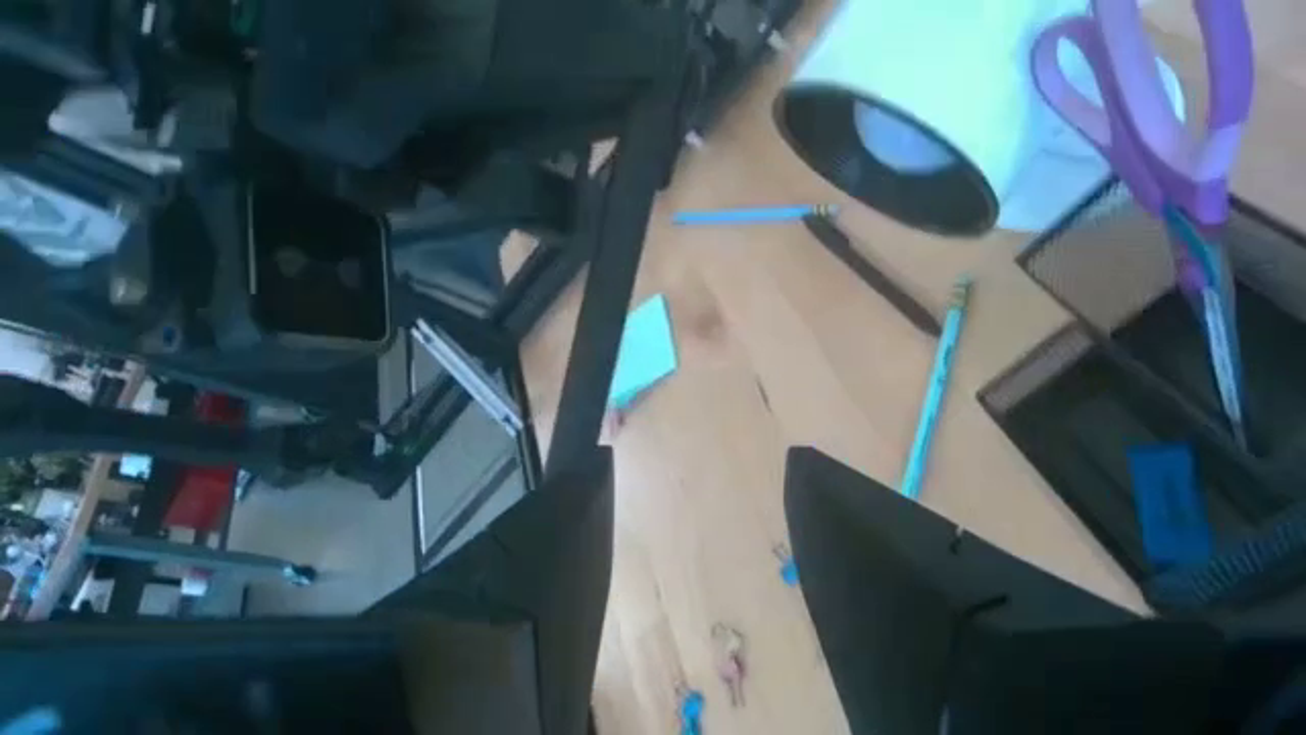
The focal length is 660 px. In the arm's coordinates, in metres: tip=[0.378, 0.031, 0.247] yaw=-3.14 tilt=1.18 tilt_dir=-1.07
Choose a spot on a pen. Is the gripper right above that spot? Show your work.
Pen: pixel (743, 215)
Where the gripper would land: (1168, 661)
Offset right in the picture ≈ -0.158 m
Offset up in the picture ≈ 0.347 m
Picture right, in the arm's axes = (cos(yaw), sin(yaw)) = (cos(-3.14), sin(-3.14)) = (-1.000, -0.002)
Picture up, in the arm's axes = (-sin(yaw), cos(yaw)) = (0.002, -1.000)
Move = offset right · picture right + offset up · picture up = -0.158 · (-1.000, -0.002) + 0.347 · (0.002, -1.000) = (0.159, -0.347) m
New position = tip + move = (0.378, 0.031) + (0.159, -0.347) = (0.537, -0.316) m
Length of the move = √(0.159² + (-0.347)²) = 0.382 m
Lined up (within 0.02 m)? 0.382 ≥ 0.02, so no
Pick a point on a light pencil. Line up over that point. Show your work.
Light pencil: pixel (933, 393)
Where the gripper would land: (1168, 661)
Offset right in the picture ≈ -0.055 m
Offset up in the picture ≈ 0.138 m
Picture right, in the arm's axes = (cos(yaw), sin(yaw)) = (cos(-3.14), sin(-3.14)) = (-1.000, -0.002)
Picture up, in the arm's axes = (-sin(yaw), cos(yaw)) = (0.002, -1.000)
Move = offset right · picture right + offset up · picture up = -0.055 · (-1.000, -0.002) + 0.138 · (0.002, -1.000) = (0.055, -0.138) m
New position = tip + move = (0.378, 0.031) + (0.055, -0.138) = (0.433, -0.107) m
Length of the move = √(0.055² + (-0.138)²) = 0.149 m
Lined up to begin with (within 0.02 m)? 0.149 ≥ 0.02, so no
